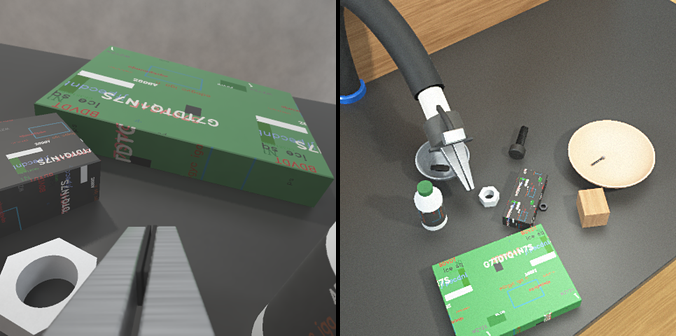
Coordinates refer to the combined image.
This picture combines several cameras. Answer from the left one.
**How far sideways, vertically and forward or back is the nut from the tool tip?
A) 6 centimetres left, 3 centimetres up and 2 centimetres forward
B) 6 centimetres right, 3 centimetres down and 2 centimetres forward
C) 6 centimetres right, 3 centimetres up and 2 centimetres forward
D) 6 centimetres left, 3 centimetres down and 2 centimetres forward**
D

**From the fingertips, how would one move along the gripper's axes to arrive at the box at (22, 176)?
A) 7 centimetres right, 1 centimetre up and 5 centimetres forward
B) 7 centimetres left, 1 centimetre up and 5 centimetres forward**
B

